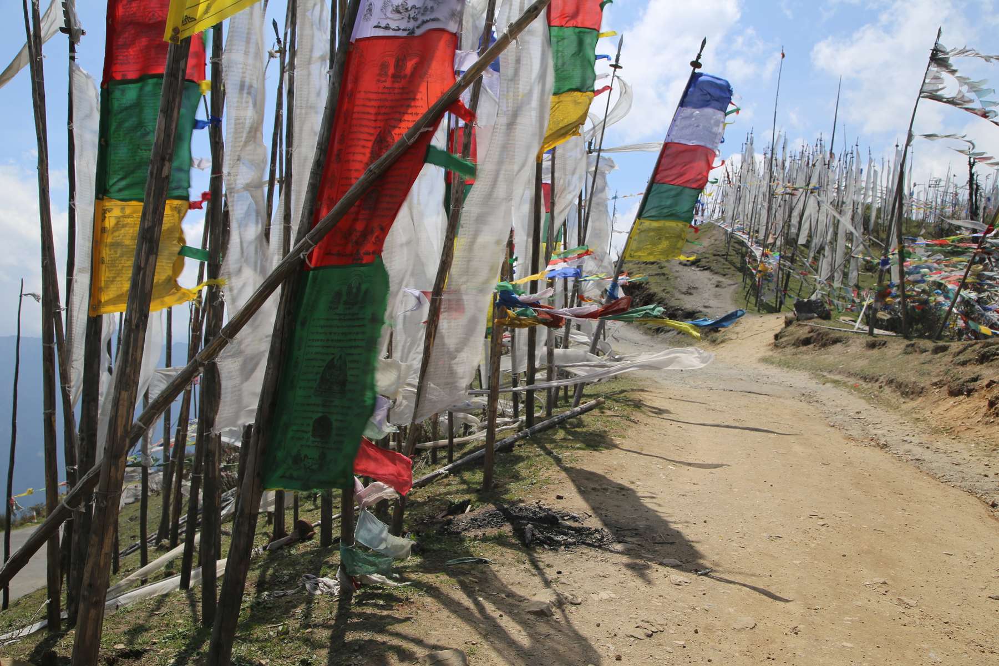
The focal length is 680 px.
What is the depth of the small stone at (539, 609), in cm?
344.1
